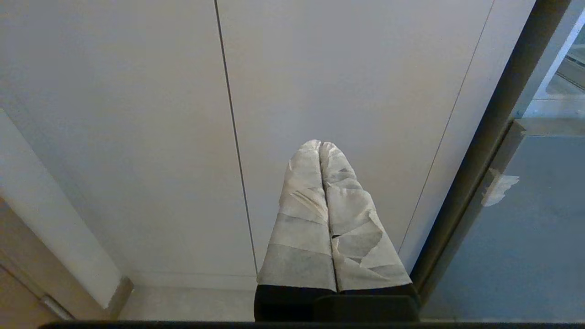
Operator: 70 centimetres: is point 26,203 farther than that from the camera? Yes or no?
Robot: Yes.
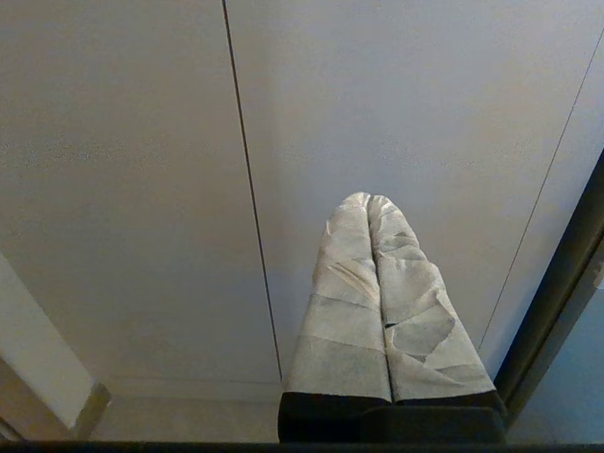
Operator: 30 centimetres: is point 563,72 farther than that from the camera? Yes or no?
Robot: Yes.
